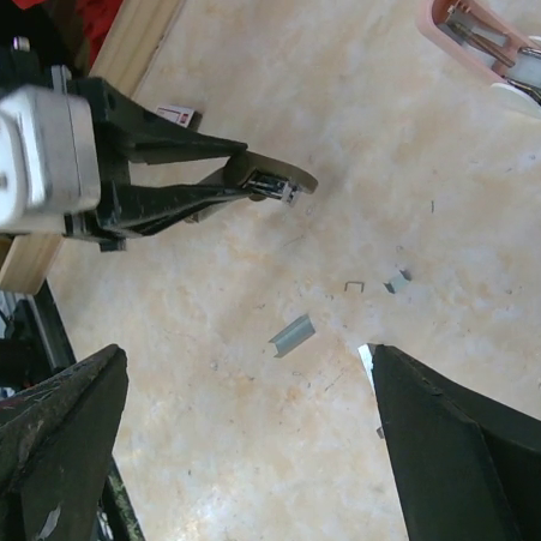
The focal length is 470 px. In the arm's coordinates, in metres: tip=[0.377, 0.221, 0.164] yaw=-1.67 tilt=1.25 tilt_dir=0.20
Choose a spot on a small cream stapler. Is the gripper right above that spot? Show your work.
Small cream stapler: pixel (538, 79)
Where the gripper would land: (434, 380)
Error right in the image: about 0.074 m
Error up in the image: about 0.140 m
Image right, in the arm's axes = (cos(yaw), sin(yaw)) = (cos(-1.67), sin(-1.67)) = (-0.099, -0.995)
Image up, in the arm's axes = (-sin(yaw), cos(yaw)) = (0.995, -0.099)
Move = error right * image right + error up * image up = 0.074 * (-0.099, -0.995) + 0.140 * (0.995, -0.099) = (0.132, -0.087) m
Target = tip + move = (0.377, 0.221) + (0.132, -0.087) = (0.509, 0.134) m
Distance to move = sqrt(0.132^2 + (-0.087)^2) = 0.158 m
Lined up (within 0.02 m)? 0.158 >= 0.02, so no
